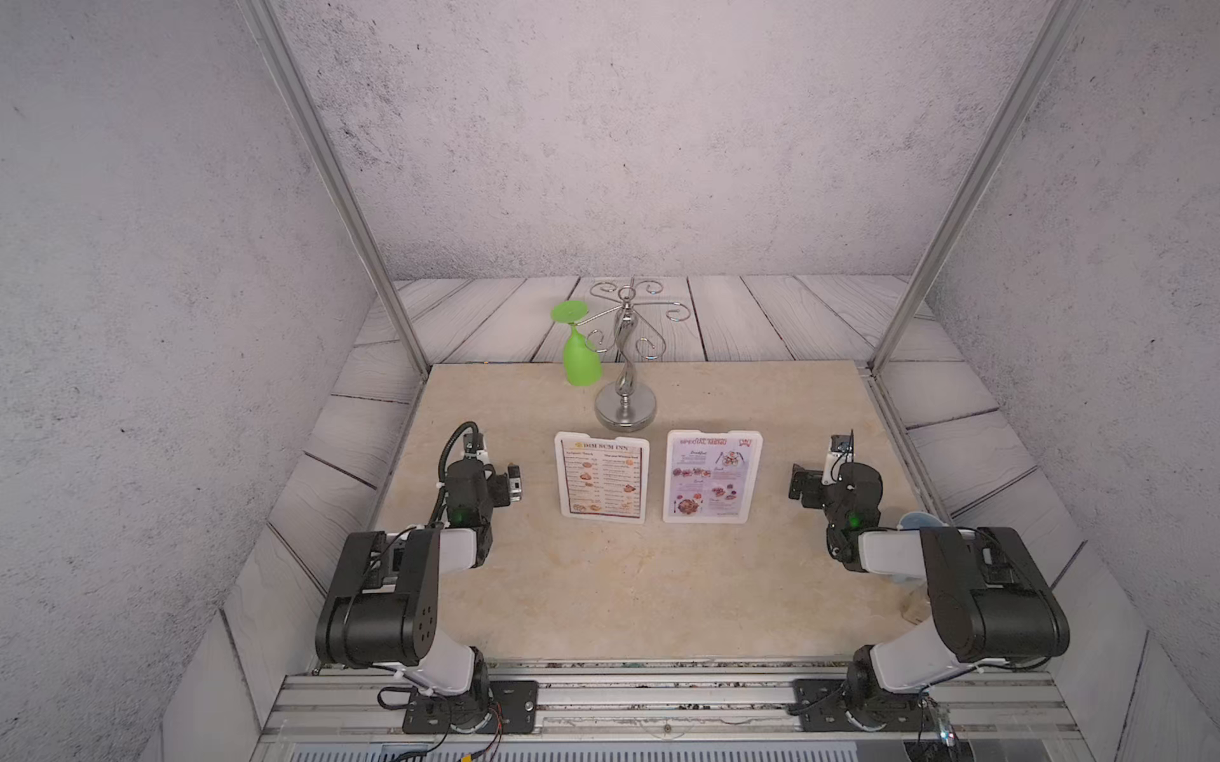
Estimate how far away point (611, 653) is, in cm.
80.5
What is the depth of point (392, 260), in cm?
104.3
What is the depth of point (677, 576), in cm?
88.8
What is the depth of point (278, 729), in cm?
73.1
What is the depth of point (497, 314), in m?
1.157
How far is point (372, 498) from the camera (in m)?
1.046
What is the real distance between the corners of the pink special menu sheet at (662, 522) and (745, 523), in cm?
16.2
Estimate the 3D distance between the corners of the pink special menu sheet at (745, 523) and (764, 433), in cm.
21.0
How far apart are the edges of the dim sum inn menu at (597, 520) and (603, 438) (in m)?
0.202
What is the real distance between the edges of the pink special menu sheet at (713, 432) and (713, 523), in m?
0.207
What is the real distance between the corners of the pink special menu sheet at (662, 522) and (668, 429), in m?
0.211
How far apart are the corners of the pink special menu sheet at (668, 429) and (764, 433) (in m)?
0.167
